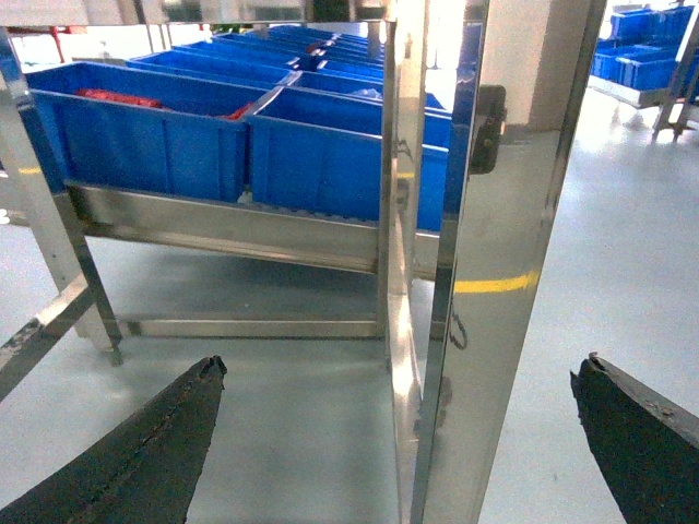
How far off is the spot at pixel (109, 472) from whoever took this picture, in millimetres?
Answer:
About 67 mm.
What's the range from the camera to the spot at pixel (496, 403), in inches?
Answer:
About 9.5 in.
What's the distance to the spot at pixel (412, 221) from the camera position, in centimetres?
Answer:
About 74.2 cm.
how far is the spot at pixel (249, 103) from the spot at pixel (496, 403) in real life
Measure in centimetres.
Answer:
About 99.8 cm.
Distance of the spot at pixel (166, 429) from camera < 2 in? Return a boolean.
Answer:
False
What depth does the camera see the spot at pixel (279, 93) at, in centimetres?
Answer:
About 98.9 cm.
